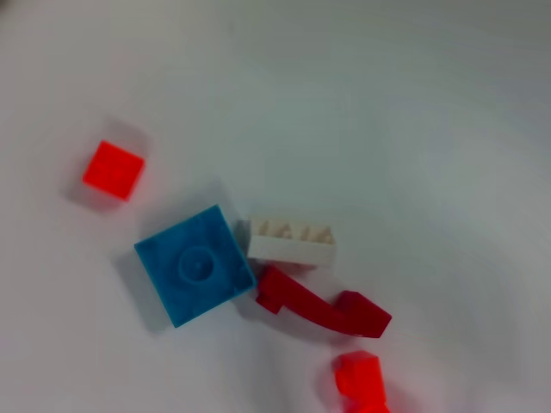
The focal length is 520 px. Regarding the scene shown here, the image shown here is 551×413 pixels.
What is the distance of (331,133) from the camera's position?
20.4 centimetres

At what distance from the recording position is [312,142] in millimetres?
202

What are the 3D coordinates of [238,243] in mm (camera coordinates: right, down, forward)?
(-12, 12, 192)

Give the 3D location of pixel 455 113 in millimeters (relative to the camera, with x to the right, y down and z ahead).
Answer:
(75, -39, 215)

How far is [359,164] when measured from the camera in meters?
0.205

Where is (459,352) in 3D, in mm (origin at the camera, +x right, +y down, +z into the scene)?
(73, 55, 205)

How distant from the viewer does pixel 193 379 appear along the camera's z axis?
18.5 cm

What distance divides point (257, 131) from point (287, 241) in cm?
4.5

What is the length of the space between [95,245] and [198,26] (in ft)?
0.295

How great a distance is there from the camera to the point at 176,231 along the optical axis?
181 mm

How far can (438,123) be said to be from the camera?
213mm

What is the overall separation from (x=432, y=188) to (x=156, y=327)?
119mm

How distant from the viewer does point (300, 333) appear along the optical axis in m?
0.194

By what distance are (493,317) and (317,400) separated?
0.255ft

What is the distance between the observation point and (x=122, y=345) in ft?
0.597

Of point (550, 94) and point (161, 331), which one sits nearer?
point (161, 331)

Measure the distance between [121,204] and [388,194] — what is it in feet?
0.332

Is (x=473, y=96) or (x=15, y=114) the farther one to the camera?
(x=473, y=96)

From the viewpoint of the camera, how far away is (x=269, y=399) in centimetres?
19.0

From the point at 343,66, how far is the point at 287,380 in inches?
4.81
